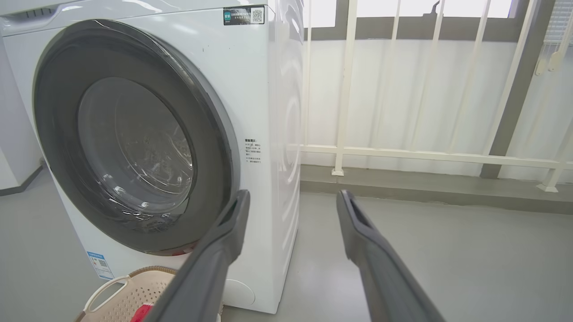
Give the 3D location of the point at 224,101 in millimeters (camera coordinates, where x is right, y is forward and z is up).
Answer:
(-105, 389, 107)

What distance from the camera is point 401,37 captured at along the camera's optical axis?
41.38 inches

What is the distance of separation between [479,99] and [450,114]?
155 millimetres

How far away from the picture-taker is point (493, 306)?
571mm

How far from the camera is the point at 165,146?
0.494m

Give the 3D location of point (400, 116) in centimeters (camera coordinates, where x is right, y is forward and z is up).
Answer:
(63.6, 117.4, 24.3)

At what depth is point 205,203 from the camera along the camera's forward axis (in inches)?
16.84

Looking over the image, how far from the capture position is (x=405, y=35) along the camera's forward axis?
104.5 cm

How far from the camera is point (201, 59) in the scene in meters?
0.369

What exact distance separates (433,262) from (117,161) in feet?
3.383

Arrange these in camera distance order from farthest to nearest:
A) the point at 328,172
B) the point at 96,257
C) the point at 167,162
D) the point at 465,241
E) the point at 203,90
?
the point at 328,172
the point at 465,241
the point at 96,257
the point at 167,162
the point at 203,90

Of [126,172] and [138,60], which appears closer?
[138,60]

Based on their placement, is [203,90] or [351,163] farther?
[351,163]

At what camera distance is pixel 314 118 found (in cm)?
125.1

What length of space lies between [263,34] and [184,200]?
38.0 cm

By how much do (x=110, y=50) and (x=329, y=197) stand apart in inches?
40.42

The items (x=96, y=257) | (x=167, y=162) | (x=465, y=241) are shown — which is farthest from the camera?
(x=465, y=241)

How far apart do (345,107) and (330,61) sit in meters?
0.253

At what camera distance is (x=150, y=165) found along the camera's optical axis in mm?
537

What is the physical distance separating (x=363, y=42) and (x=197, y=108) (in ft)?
3.446

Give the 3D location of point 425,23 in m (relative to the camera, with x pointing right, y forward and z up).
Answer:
(0.682, 1.011, 0.663)

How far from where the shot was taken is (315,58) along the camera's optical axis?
115.2cm
